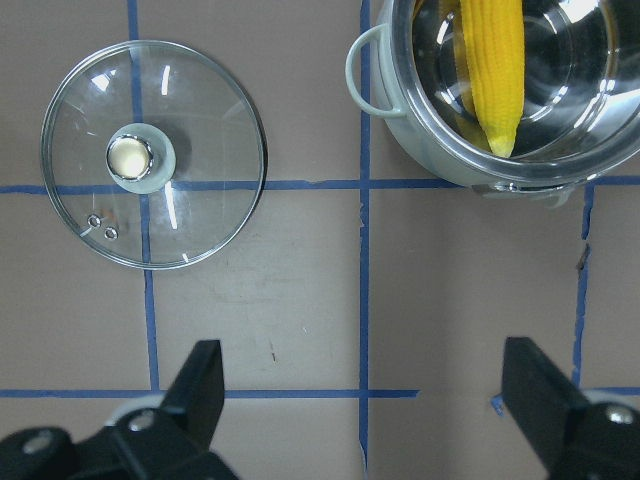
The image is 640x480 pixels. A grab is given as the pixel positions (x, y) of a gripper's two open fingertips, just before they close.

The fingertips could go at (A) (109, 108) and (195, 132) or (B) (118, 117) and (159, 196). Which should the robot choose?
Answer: B

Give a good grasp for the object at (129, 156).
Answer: [[100, 147], [185, 171]]

